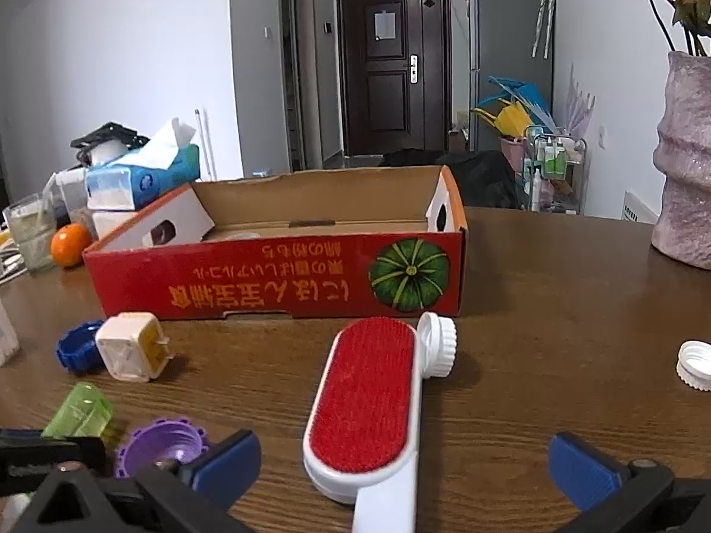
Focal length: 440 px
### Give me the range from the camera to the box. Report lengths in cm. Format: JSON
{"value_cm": 32.0}

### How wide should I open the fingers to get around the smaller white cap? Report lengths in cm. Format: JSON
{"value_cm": 2.3}

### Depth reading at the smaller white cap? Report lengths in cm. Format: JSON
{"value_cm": 25.3}

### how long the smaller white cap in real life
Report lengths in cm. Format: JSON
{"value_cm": 3.8}

